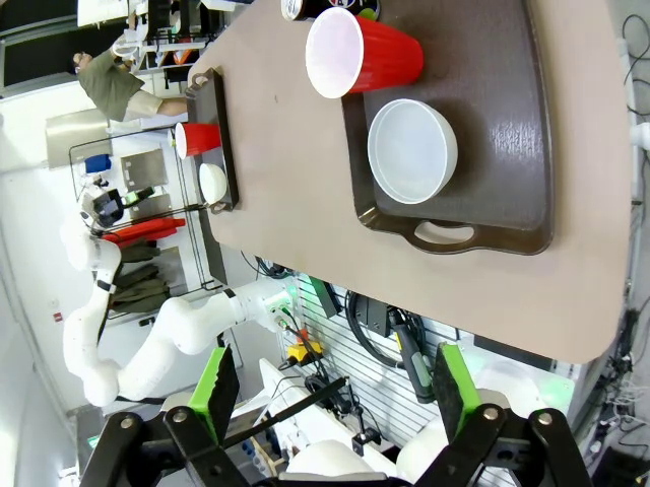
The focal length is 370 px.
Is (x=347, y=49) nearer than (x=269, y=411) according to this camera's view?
Yes

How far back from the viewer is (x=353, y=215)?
1.876ft

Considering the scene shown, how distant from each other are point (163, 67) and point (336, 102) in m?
3.061

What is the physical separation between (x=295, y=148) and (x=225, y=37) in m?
0.411

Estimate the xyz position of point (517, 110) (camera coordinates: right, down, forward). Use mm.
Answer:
(184, -139, 312)

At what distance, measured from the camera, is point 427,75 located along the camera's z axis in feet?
1.262

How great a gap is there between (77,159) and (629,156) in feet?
14.649

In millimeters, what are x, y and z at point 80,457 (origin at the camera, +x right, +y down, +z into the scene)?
(-2746, 2268, 2941)

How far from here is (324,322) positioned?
1043 mm

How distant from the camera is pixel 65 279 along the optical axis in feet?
11.407

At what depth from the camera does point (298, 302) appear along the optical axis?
1.138 m

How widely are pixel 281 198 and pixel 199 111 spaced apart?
1.746ft

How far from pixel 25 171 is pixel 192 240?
2.275 metres

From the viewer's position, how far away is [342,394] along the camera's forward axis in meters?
1.037

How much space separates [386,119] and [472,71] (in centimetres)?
11.4

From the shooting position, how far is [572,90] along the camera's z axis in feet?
0.847

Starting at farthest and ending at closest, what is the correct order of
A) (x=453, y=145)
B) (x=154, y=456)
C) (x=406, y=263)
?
(x=406, y=263) → (x=453, y=145) → (x=154, y=456)

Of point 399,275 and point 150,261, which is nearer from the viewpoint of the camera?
point 399,275

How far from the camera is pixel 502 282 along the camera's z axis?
38.5 centimetres

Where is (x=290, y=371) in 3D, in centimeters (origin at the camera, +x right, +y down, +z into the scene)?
(-14.4, 44.6, 131.1)

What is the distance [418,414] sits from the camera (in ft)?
2.626

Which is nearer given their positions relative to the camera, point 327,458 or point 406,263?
point 327,458

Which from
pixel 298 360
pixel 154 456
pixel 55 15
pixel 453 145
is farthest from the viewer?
pixel 55 15
